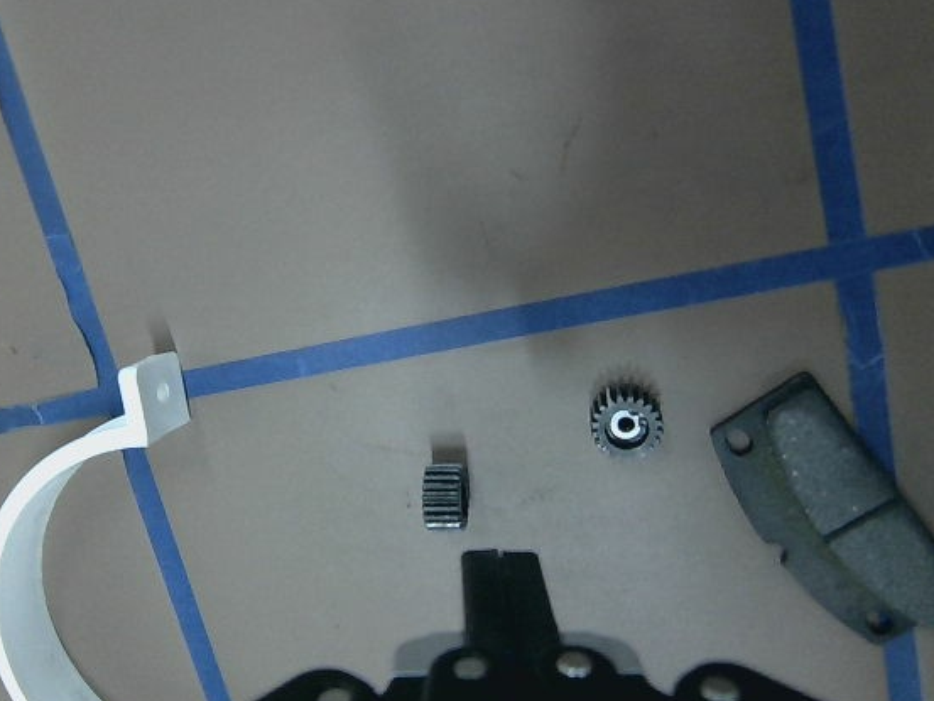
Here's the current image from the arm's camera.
The up/down move of the end effector in its own frame that lines it up with the black gear at pixel <627, 418> is 1.5 centimeters up.
Along the gripper's pointing direction, the black gear at pixel <627, 418> lies ahead of the fingertips by 9.7 centimeters.
The side of the gripper that the black gear at pixel <627, 418> is on is the right.
